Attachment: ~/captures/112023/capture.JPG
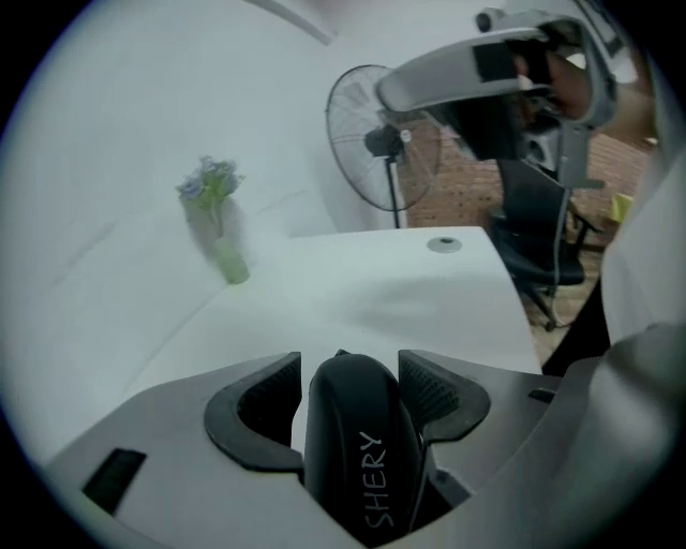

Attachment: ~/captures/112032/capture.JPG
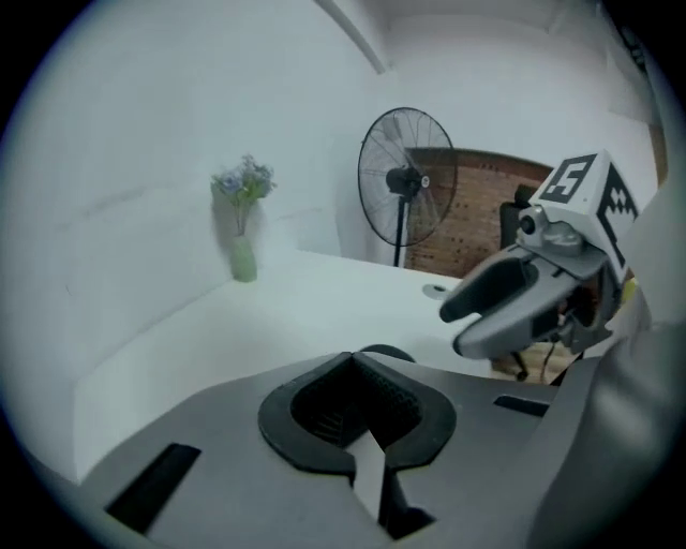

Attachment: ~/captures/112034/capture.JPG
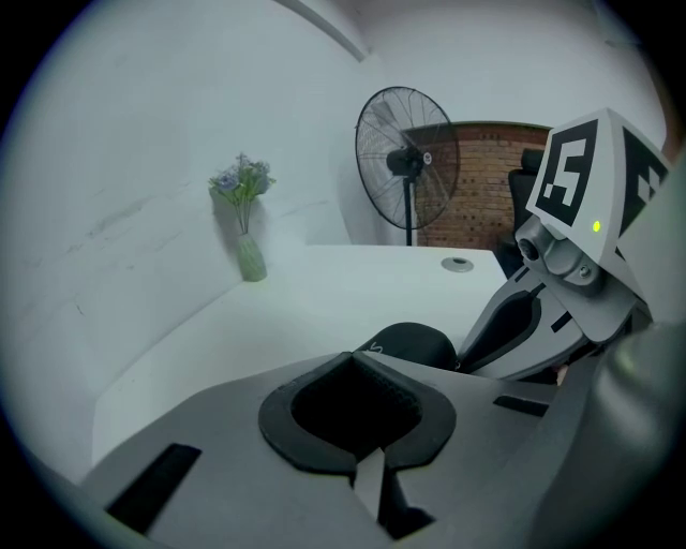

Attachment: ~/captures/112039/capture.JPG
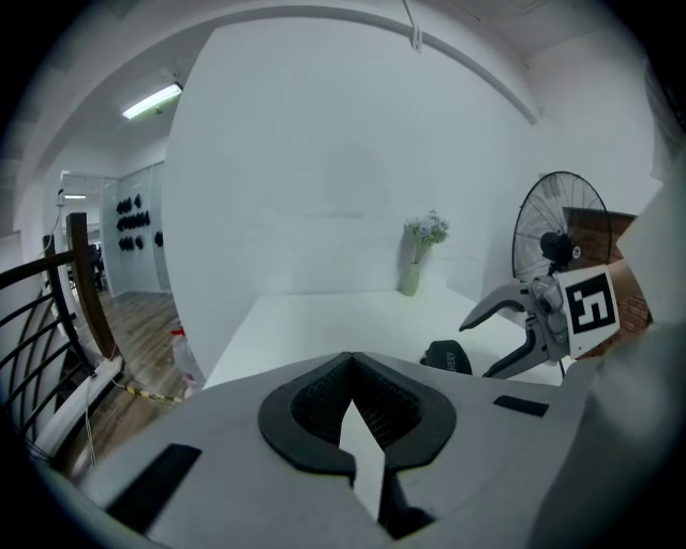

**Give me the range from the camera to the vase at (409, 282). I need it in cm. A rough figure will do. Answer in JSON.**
{"estimate_cm": 58}

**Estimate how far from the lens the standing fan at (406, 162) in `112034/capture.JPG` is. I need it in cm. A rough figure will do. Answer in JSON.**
{"estimate_cm": 76}

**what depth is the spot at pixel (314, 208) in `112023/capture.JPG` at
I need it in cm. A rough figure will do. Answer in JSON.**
{"estimate_cm": 71}

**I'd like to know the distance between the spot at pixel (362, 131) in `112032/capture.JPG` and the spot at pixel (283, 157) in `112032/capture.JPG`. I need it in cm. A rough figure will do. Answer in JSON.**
{"estimate_cm": 76}

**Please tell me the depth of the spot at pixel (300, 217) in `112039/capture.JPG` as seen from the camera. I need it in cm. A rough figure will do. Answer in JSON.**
{"estimate_cm": 52}

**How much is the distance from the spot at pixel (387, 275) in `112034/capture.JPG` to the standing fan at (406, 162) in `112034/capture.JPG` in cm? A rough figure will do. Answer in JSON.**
{"estimate_cm": 79}

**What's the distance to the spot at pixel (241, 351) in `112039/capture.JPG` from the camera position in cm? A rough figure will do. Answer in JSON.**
{"estimate_cm": 28}

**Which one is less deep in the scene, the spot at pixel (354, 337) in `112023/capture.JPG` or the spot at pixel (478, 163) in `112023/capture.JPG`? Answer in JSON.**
{"estimate": "spot at pixel (354, 337) in `112023/capture.JPG`"}

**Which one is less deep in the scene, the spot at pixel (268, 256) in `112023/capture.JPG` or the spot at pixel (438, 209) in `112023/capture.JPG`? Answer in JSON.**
{"estimate": "spot at pixel (268, 256) in `112023/capture.JPG`"}

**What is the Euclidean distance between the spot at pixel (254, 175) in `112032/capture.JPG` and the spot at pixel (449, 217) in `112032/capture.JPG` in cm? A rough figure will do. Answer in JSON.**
{"estimate_cm": 174}

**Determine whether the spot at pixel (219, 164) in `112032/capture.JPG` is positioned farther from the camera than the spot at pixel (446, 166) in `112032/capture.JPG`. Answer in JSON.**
{"estimate": false}

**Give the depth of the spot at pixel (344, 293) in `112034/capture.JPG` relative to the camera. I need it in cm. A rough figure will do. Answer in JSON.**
{"estimate_cm": 30}

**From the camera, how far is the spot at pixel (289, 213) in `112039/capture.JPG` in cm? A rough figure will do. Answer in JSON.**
{"estimate_cm": 51}

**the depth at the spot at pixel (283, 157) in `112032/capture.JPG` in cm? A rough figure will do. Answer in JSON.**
{"estimate_cm": 47}

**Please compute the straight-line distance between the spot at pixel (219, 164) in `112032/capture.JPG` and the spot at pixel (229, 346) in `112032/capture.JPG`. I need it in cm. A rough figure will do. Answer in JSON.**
{"estimate_cm": 44}

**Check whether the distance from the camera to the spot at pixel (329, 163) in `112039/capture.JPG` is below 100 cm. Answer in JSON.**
{"estimate": true}

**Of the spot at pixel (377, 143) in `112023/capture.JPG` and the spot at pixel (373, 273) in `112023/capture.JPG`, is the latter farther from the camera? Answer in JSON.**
{"estimate": false}

